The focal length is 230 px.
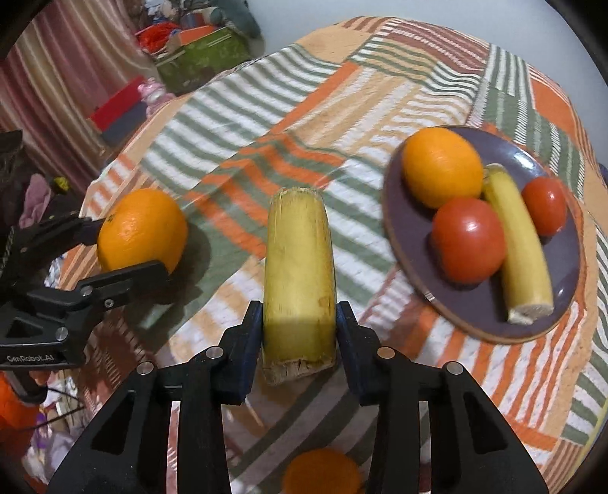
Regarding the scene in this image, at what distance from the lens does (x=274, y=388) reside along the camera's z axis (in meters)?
0.112

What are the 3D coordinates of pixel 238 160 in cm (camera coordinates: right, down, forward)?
(-5.4, -8.4, 20.0)

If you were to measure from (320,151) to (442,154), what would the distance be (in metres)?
0.107

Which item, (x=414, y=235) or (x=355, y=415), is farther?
(x=414, y=235)

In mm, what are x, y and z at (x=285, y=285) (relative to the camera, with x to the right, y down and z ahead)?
(-5, 16, 110)

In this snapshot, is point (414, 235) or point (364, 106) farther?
point (364, 106)

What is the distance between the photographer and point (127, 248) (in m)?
0.101

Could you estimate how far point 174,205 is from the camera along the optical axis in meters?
0.127

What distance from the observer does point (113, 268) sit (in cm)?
10.1

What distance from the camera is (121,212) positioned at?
10.6 cm

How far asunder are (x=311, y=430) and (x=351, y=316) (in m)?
0.067

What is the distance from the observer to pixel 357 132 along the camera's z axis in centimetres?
19.5

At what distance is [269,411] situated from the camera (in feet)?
0.346

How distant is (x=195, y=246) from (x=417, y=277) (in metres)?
0.153

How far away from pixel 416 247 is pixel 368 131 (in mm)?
125

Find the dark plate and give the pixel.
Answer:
(566, 266)

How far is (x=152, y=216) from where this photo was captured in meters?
0.110

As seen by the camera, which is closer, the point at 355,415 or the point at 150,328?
the point at 355,415
